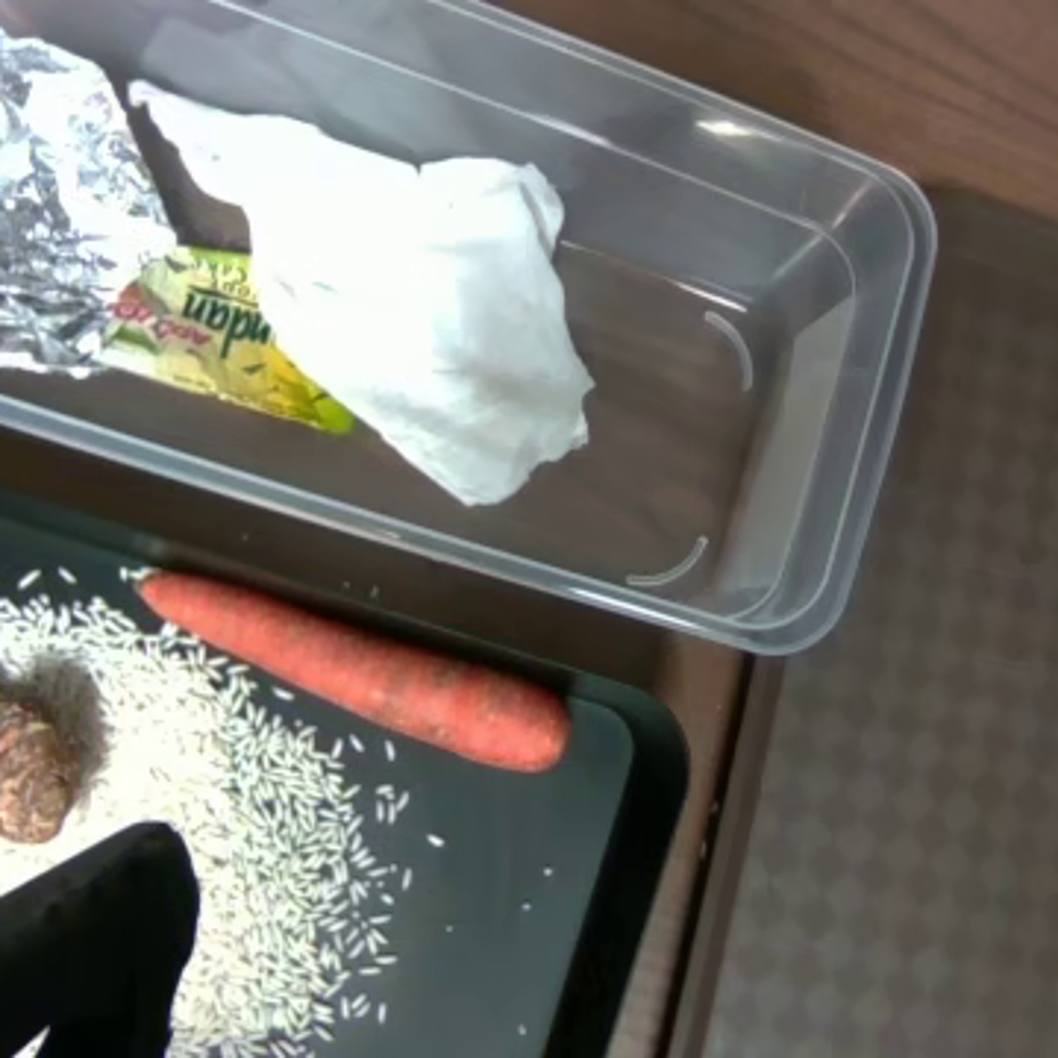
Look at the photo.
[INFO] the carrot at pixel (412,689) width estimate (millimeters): 22
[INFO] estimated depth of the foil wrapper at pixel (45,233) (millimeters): 282
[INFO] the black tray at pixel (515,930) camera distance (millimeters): 304
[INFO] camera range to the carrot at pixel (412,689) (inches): 11.1
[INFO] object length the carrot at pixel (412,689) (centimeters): 13.5
